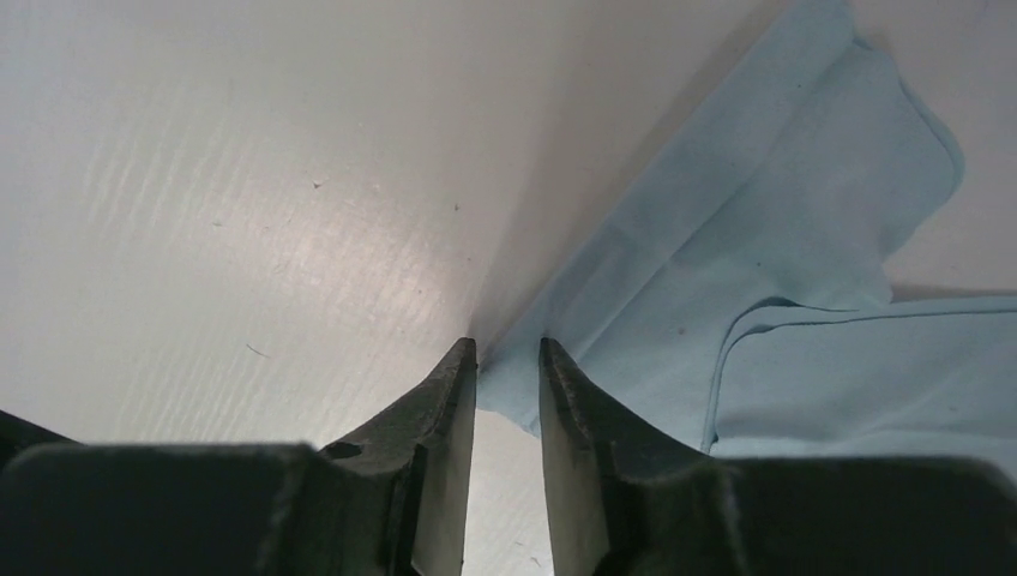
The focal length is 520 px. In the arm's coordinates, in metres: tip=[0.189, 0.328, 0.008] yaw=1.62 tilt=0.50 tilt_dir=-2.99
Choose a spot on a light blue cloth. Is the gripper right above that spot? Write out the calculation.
Light blue cloth: at (799, 177)
Going straight down, the gripper lands at: (506, 347)
Gap right in the picture ≈ 0.074 m
Gap up in the picture ≈ 0.049 m
Picture right, in the arm's axes = (cos(yaw), sin(yaw)) = (cos(1.62), sin(1.62)) = (-0.049, 0.999)
Picture up, in the arm's axes = (-sin(yaw), cos(yaw)) = (-0.999, -0.049)
Move = gap right × picture right + gap up × picture up = 0.074 × (-0.049, 0.999) + 0.049 × (-0.999, -0.049) = (-0.053, 0.072) m
Target = tip + move = (0.189, 0.328) + (-0.053, 0.072) = (0.136, 0.400) m
Distance to move = √((-0.053)² + 0.072²) = 0.089 m
Lined up (within 0.02 m)? 0.089 ≥ 0.02, so no
